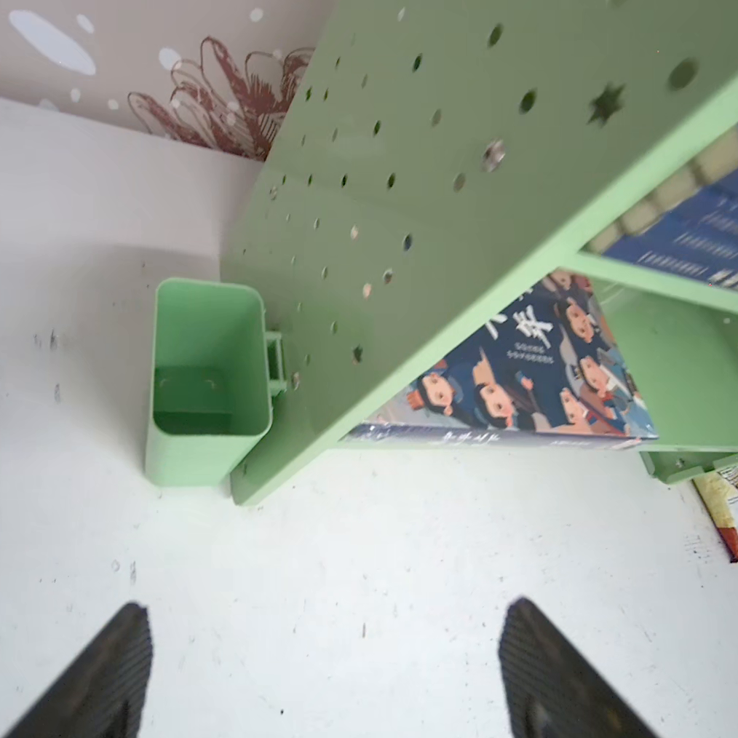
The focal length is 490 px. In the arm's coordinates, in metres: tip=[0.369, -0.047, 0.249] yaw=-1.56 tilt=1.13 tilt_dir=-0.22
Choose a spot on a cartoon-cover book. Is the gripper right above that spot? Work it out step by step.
Cartoon-cover book: pixel (533, 381)
Where the gripper would land: (136, 684)
Offset right in the picture ≈ 0.182 m
Offset up in the picture ≈ 0.139 m
Picture right, in the arm's axes = (cos(yaw), sin(yaw)) = (cos(-1.56), sin(-1.56)) = (0.011, -1.000)
Picture up, in the arm's axes = (-sin(yaw), cos(yaw)) = (1.000, 0.011)
Move = offset right × picture right + offset up × picture up = 0.182 × (0.011, -1.000) + 0.139 × (1.000, 0.011) = (0.141, -0.180) m
New position = tip + move = (0.369, -0.047) + (0.141, -0.180) = (0.510, -0.227) m
Distance to move = √(0.141² + (-0.180)²) = 0.229 m
Lined up (within 0.02 m)? 0.229 ≥ 0.02, so no
